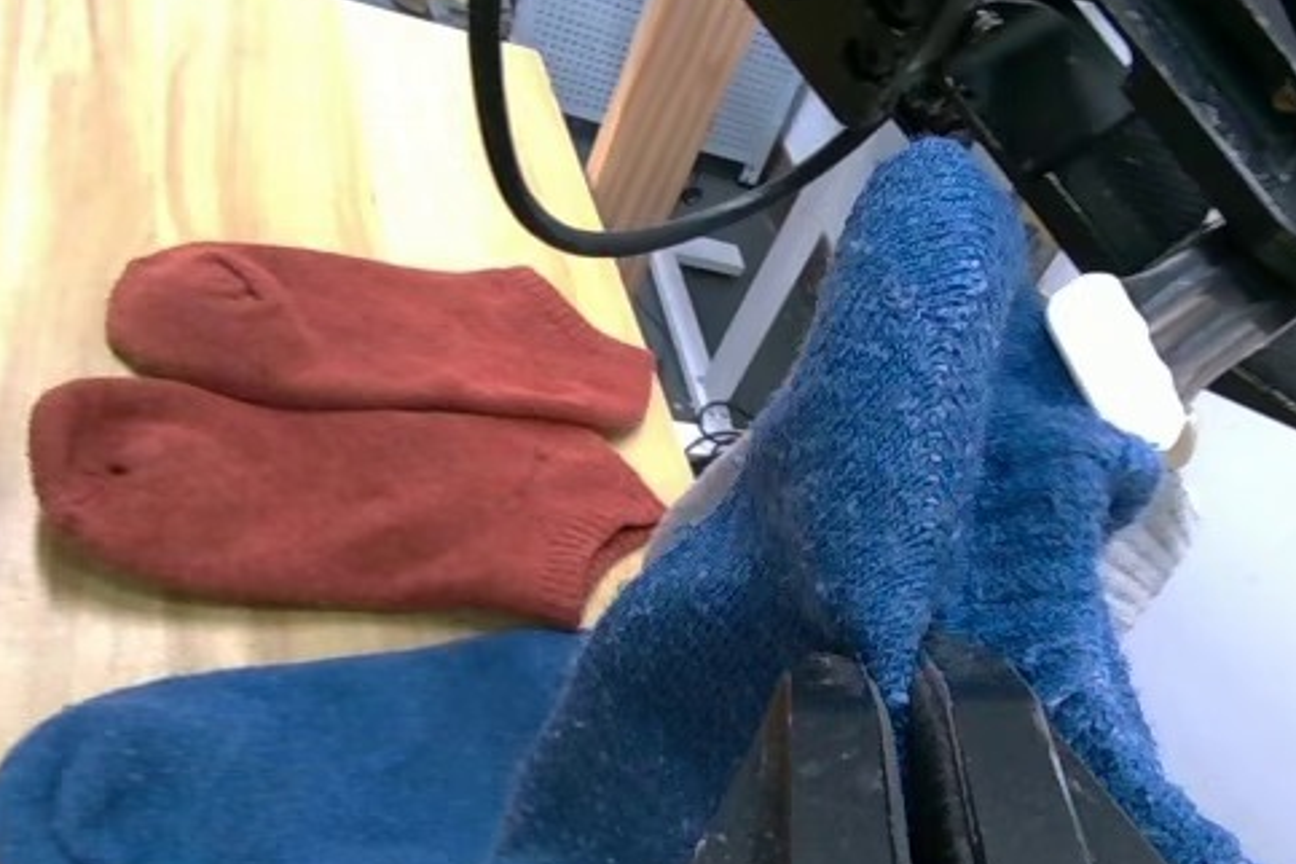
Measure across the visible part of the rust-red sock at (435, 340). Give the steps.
Actual size ≈ 19.6 cm
Opposite edges: (108, 311), (651, 360)
Size in the image = √((651 - 108)² + (360 - 311)²) = 545 px
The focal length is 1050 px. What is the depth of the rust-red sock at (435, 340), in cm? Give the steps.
Distance from the camera = focal length · actual size / size in the image = 1050 · 19.6 / 545 = 37.8 cm
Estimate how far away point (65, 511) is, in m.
0.299
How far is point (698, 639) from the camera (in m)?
0.115
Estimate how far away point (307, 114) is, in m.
0.487
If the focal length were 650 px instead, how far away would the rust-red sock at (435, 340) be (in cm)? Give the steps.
Distance from the camera = focal length · actual size / size in the image = 650 · 19.6 / 545 = 23.4 cm
